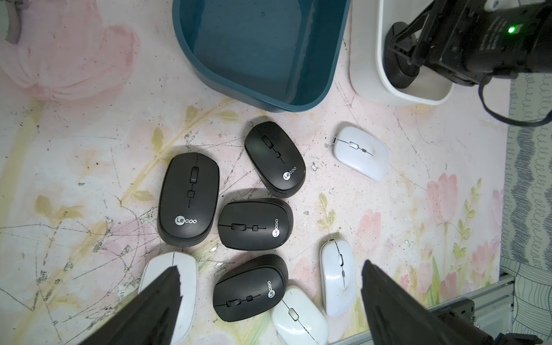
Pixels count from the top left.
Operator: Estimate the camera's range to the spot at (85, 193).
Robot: 194 mm.
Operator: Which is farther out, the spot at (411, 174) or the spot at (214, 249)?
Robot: The spot at (411, 174).
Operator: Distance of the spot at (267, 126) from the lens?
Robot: 243 mm.
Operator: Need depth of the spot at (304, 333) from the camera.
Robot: 260 mm.
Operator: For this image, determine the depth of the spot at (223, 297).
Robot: 231 mm.
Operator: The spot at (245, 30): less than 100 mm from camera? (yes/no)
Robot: No.
